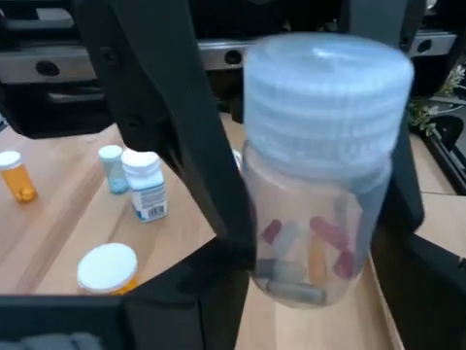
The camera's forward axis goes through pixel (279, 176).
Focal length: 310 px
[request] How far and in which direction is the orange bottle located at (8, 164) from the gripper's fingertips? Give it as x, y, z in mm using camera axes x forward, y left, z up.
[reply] 233, 311, 31
